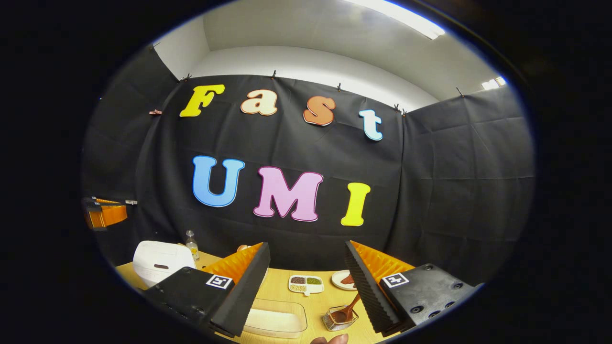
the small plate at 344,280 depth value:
558 mm
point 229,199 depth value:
773 mm
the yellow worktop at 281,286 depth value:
490 mm
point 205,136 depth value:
739 mm
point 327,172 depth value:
892 mm
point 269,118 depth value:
875 mm
